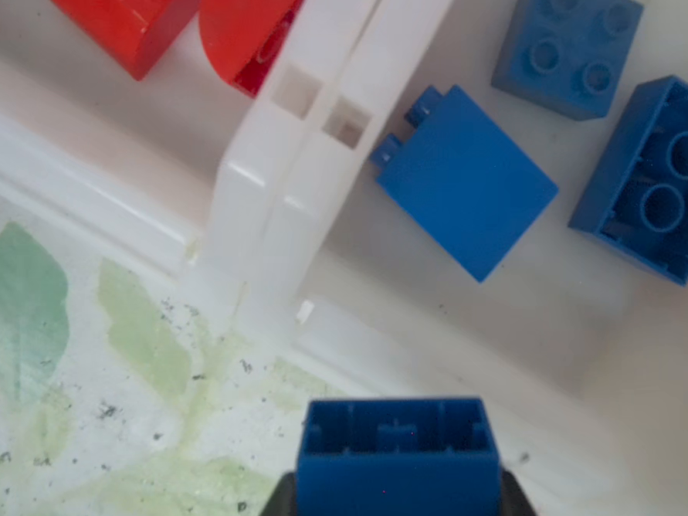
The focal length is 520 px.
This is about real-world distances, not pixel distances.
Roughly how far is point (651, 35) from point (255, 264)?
0.146m

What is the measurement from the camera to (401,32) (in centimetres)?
9.1

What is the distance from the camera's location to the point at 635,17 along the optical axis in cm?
13.7

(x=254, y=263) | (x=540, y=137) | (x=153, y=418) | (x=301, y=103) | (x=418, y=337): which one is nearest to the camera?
(x=301, y=103)

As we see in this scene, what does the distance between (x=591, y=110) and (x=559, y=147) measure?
20mm

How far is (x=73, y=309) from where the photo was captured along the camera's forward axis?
181 millimetres

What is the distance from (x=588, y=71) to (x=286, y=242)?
0.101 metres

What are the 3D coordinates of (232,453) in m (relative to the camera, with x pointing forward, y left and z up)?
(0.188, 0.036, -0.060)

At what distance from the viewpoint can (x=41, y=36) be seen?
0.165 meters

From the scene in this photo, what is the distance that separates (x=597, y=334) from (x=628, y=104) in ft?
0.238

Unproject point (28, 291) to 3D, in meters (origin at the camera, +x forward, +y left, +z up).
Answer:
(0.181, 0.099, -0.008)

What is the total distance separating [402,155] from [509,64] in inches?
1.84

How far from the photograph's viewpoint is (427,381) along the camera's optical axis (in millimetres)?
139

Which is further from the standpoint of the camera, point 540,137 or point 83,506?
point 83,506

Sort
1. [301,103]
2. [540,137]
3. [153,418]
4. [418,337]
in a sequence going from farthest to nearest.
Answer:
[153,418] → [540,137] → [418,337] → [301,103]

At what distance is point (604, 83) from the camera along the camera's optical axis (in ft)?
0.466

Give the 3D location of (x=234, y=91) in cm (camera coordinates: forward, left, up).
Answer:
(16.5, 3.4, 5.0)

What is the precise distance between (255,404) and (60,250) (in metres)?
0.078

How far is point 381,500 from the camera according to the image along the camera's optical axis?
3.47 inches

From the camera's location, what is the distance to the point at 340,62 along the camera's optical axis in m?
0.092

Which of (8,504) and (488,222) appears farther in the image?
(8,504)

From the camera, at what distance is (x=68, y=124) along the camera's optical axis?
5.15 inches

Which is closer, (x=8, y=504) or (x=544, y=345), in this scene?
(x=544, y=345)
